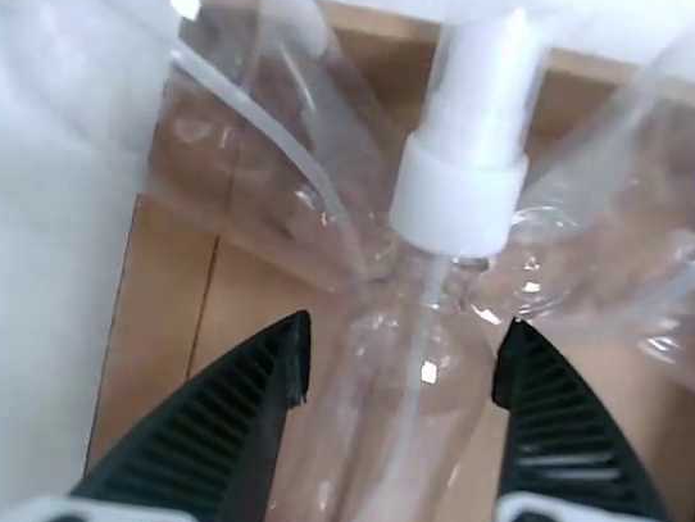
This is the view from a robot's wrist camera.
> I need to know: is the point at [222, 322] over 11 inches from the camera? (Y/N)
N
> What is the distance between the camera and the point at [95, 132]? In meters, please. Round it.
0.18
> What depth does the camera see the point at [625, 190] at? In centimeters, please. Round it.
16
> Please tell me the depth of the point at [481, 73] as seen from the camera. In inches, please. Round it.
4
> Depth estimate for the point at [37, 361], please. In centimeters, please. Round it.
18
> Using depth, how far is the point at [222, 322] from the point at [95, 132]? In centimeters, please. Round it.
7
